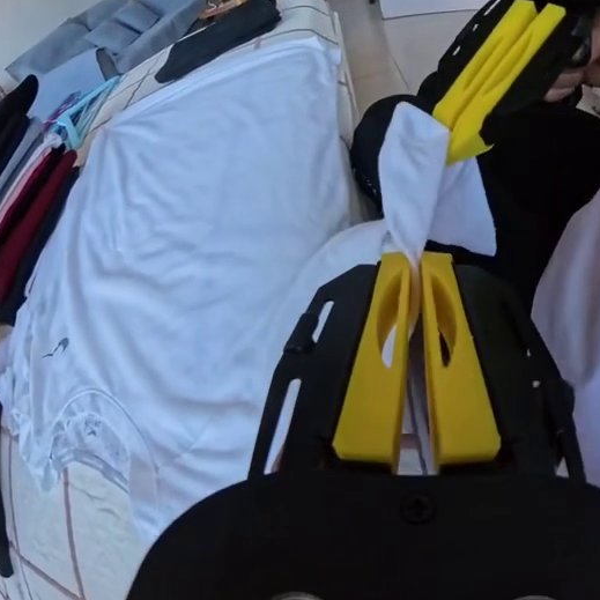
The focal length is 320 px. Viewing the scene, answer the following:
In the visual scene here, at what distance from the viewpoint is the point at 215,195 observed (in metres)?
0.348

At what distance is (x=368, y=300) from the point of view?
0.321ft

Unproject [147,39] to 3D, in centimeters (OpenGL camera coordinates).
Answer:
(-129.1, 178.0, -183.8)

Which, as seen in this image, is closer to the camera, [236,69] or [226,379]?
[226,379]

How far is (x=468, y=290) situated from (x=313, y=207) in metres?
0.239

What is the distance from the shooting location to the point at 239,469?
22.1cm

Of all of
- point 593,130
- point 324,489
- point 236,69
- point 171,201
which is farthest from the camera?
point 236,69

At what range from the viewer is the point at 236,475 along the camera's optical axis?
222 mm

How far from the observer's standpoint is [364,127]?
38.2 cm

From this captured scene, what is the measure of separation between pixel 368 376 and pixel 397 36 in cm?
219.5

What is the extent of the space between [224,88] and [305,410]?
581 mm

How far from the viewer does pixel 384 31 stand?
5.130 feet

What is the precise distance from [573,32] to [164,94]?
2.430ft

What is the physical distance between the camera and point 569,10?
7.3 cm

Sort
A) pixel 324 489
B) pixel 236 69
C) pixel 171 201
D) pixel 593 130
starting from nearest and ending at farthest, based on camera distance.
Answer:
pixel 324 489 → pixel 593 130 → pixel 171 201 → pixel 236 69

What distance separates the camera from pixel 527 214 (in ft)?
0.794

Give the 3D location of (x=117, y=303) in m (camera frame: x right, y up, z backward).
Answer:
(-0.202, -0.008, -0.340)

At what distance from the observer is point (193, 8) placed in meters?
2.249

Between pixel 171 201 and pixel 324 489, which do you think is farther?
pixel 171 201

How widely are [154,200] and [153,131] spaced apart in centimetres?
22.8

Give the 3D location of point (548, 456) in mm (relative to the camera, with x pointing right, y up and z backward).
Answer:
(48, -35, -49)

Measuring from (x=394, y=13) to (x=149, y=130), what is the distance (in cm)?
211.0

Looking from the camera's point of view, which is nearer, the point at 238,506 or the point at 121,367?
the point at 238,506
